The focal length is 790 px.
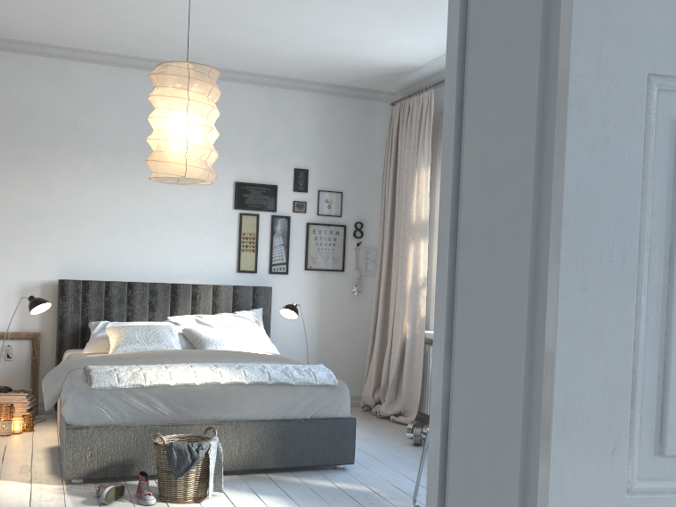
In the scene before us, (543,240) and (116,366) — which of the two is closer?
(543,240)

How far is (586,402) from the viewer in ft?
3.61

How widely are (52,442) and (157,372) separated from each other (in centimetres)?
129

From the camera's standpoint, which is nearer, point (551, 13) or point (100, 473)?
point (551, 13)

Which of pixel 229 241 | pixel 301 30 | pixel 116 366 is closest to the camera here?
pixel 116 366

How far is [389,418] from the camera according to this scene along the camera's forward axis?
648 centimetres

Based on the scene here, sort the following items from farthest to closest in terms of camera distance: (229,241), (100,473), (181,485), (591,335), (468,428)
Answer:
(229,241), (100,473), (181,485), (468,428), (591,335)

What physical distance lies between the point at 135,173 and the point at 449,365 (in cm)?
540

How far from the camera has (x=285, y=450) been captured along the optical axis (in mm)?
4554

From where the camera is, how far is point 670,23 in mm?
1132

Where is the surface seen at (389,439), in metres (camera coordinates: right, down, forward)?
(0.37, 1.35, 5.63)

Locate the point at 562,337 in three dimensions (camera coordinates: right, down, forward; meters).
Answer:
(0.31, 0.12, 1.09)

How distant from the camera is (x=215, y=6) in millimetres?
5042

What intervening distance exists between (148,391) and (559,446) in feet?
11.5

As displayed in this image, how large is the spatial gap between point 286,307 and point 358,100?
209 centimetres

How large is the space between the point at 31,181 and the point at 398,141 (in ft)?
9.60

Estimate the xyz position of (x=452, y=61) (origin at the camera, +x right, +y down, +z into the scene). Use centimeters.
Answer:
(21, -34, 143)

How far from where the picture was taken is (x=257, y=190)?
676 centimetres

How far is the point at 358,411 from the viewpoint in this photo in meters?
6.76

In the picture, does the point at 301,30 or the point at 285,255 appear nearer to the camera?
the point at 301,30

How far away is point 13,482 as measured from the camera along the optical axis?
4.19 meters

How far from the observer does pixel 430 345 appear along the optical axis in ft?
20.2

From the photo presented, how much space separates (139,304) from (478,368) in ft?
17.4
